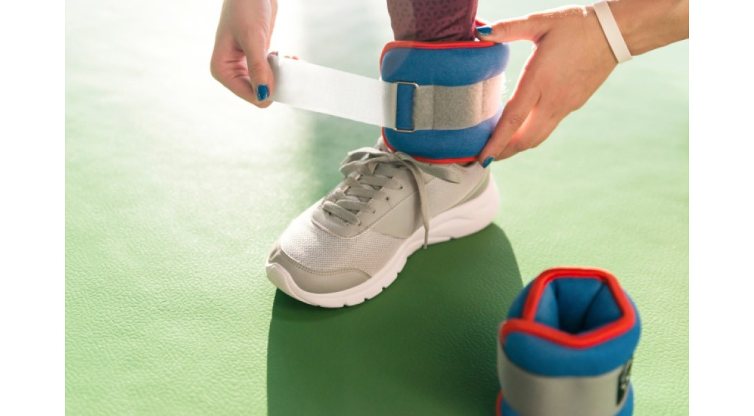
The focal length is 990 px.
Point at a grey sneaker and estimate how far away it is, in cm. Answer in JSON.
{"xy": [378, 225], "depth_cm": 90.8}
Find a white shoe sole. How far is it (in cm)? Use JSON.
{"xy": [388, 273], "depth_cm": 91.0}
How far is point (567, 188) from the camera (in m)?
1.06
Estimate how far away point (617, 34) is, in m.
0.89
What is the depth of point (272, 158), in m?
1.12
